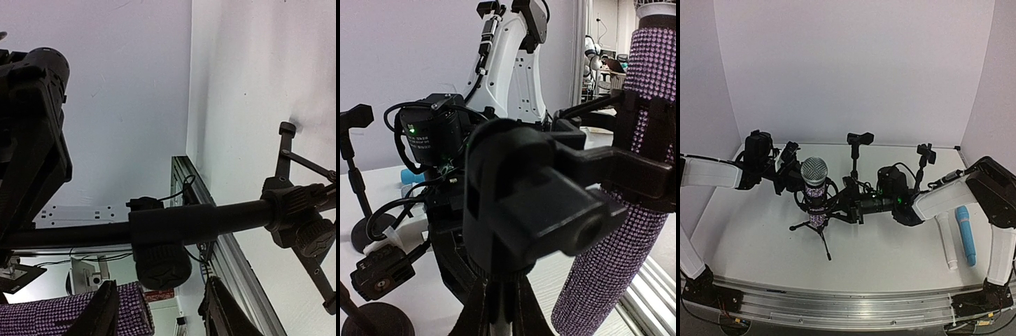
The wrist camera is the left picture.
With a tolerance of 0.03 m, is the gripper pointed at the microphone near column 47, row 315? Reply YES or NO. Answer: NO
